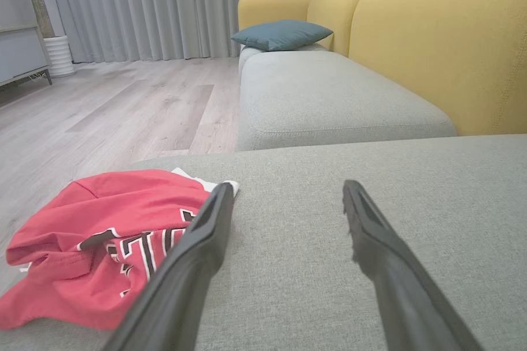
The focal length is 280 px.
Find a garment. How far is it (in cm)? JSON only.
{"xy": [97, 239], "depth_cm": 23.2}
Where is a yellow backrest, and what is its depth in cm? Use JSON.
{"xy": [498, 44], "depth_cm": 63.1}
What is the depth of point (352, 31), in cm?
155.2
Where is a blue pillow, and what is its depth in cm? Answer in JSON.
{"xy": [284, 35], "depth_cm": 163.1}
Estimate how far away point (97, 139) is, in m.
1.435
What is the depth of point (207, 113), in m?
1.753
